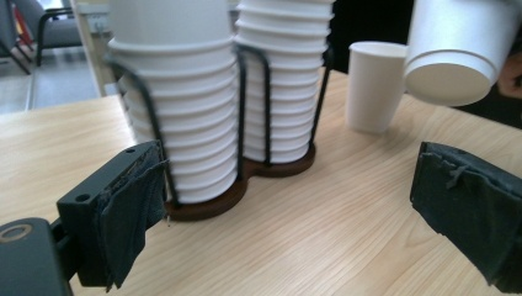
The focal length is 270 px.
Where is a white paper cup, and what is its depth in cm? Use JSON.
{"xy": [376, 86], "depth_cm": 33.7}
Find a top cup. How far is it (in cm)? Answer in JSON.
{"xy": [158, 21], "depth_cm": 15.5}
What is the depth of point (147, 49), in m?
0.159
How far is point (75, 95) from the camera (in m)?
2.160
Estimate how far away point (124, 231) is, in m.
0.069
